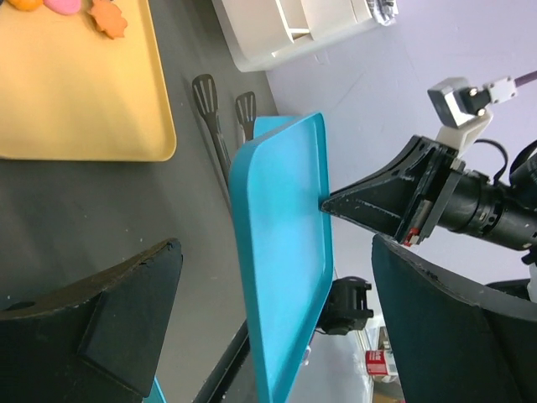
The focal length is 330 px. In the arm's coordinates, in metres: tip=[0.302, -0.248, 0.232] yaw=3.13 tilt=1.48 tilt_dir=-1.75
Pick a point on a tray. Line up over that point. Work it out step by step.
Tray: at (85, 96)
Going straight down, the gripper lands at: (25, 295)
Error right in the image ≈ -0.017 m (measured parallel to the ground, though from here the point appears right of the landing spot)
Error up in the image ≈ 0.186 m
Image right, in the arm's axes = (cos(yaw), sin(yaw)) = (cos(3.13), sin(3.13)) = (-1.000, 0.012)
Image up, in the arm's axes = (-sin(yaw), cos(yaw)) = (-0.012, -1.000)
Move = error right * image right + error up * image up = -0.017 * (-1.000, 0.012) + 0.186 * (-0.012, -1.000) = (0.015, -0.186) m
New position = tip + move = (0.302, -0.248) + (0.015, -0.186) = (0.317, -0.434) m
Length of the move = sqrt(0.015^2 + (-0.186)^2) = 0.187 m
Lined up before moving (within 0.02 m)? 0.187 >= 0.02, so no
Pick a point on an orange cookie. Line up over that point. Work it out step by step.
Orange cookie: at (118, 24)
Going straight down, the gripper lands at: (25, 295)
Error right in the image ≈ -0.020 m (measured parallel to the ground, though from here the point appears right of the landing spot)
Error up in the image ≈ 0.284 m
Image right, in the arm's axes = (cos(yaw), sin(yaw)) = (cos(3.13), sin(3.13)) = (-1.000, 0.012)
Image up, in the arm's axes = (-sin(yaw), cos(yaw)) = (-0.012, -1.000)
Move = error right * image right + error up * image up = -0.020 * (-1.000, 0.012) + 0.284 * (-0.012, -1.000) = (0.017, -0.284) m
New position = tip + move = (0.302, -0.248) + (0.017, -0.284) = (0.319, -0.532) m
Length of the move = sqrt(0.017^2 + (-0.284)^2) = 0.285 m
Lined up before moving (within 0.02 m)? 0.285 >= 0.02, so no
